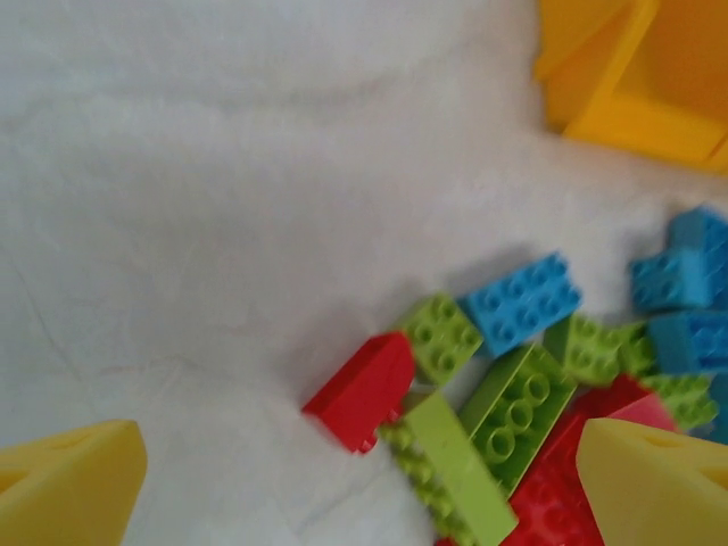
[request] Suppose the photo is turned upside down. Does the small blue lego located at x=531, y=298 end up nearer the top than the lime green lego located at x=471, y=512?
[reply] no
[request] If this photo were cropped to just its left half, would most of the small blue lego located at x=531, y=298 survive the crop?
[reply] no
